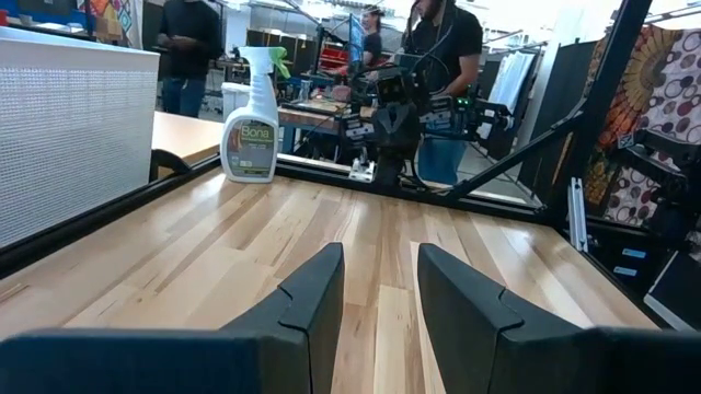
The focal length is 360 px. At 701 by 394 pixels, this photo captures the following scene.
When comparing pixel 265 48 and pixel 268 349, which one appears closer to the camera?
pixel 268 349

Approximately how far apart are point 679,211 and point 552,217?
267mm

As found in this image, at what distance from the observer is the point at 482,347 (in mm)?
66

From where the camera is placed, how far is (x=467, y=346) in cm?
7.3

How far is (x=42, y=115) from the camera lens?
0.384 meters

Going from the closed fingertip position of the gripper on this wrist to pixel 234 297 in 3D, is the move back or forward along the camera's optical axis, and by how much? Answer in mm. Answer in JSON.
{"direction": "forward", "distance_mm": 265}

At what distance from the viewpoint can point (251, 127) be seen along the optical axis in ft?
2.196

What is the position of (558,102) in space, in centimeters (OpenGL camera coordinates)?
(231.2, 110.8, -397.1)

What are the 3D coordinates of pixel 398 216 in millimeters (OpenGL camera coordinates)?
(84, -29, -664)

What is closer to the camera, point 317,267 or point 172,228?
point 317,267

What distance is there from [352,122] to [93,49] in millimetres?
365

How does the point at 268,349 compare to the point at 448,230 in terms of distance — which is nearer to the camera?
the point at 268,349

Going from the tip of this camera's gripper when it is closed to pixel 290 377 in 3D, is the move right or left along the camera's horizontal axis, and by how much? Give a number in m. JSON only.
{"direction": "left", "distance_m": 0.018}

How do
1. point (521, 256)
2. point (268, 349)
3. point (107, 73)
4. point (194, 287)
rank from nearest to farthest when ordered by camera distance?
point (268, 349) < point (194, 287) < point (107, 73) < point (521, 256)

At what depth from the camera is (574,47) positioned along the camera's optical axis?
3937 mm

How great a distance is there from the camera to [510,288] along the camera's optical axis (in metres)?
0.480

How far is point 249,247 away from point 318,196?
24.7 centimetres

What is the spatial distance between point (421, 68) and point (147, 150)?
1.573 feet

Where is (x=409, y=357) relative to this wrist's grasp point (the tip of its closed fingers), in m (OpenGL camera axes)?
(0.043, -0.130, -0.225)

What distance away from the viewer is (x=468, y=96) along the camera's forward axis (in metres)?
1.938

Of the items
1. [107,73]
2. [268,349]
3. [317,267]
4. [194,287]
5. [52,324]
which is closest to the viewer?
[268,349]

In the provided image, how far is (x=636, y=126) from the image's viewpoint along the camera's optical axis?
3087 mm

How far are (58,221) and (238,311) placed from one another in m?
0.279

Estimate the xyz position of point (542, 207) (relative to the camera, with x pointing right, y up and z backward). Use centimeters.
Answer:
(40.5, -1.5, -75.4)

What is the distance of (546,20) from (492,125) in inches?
155.58

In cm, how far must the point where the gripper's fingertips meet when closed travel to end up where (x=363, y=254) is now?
40.2

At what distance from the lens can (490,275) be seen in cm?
50.3
